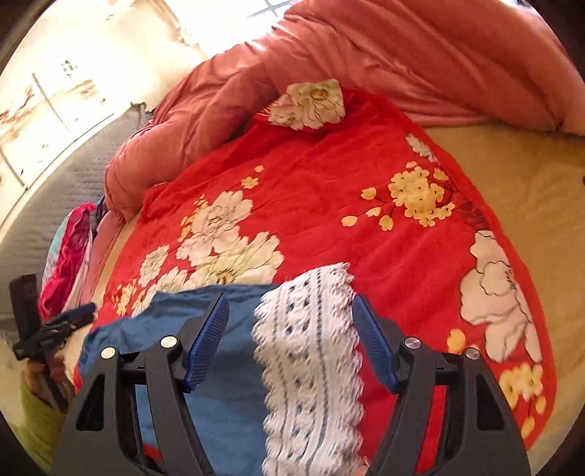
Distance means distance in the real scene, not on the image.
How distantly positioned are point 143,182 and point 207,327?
766 mm

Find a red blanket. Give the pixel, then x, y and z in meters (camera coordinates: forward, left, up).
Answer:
[328, 190], at (0.279, -0.049, 0.064)

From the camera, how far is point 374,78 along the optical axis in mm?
302

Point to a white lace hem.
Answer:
(310, 366)

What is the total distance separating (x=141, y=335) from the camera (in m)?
0.253

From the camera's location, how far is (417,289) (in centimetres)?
15.3

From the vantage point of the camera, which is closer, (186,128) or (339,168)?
(339,168)

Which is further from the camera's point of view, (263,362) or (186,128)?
(186,128)

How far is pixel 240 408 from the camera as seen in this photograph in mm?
144

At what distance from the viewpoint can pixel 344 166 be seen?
29.4cm

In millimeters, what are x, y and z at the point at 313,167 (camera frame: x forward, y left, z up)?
(330, -35, 113)

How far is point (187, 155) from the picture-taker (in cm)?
54.2

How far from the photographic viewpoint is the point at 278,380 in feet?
0.455

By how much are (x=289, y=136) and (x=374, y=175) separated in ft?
0.767

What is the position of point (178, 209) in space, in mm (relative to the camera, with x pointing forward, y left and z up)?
(527, 288, 82)

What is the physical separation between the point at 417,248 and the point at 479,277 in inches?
2.53

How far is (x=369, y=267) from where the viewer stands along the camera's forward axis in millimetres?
189

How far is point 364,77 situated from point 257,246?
1.166 feet

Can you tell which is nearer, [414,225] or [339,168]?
[414,225]
